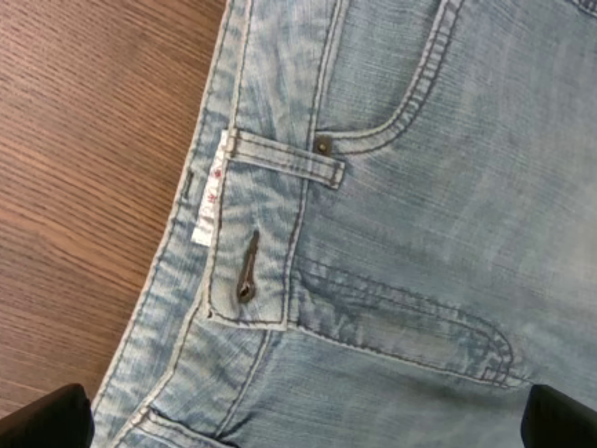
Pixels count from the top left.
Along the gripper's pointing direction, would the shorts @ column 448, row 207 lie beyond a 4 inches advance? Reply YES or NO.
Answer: YES
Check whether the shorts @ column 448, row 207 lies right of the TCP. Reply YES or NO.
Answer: YES
